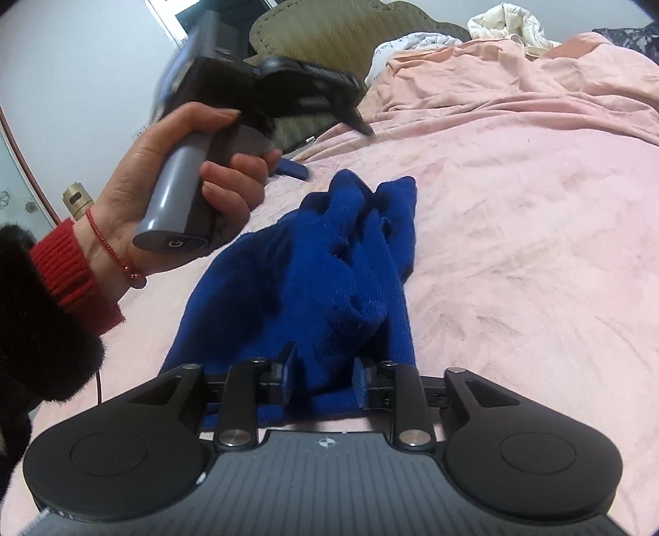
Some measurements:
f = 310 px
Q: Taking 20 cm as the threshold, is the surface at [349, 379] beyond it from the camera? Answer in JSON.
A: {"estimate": false}
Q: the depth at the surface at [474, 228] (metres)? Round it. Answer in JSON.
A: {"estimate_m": 0.19}
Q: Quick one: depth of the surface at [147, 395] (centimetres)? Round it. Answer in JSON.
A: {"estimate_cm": 7}
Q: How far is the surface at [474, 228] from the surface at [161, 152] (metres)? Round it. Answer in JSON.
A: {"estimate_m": 0.21}
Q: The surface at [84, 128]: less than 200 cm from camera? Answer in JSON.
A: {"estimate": true}
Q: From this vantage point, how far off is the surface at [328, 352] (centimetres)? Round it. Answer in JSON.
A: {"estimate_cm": 14}
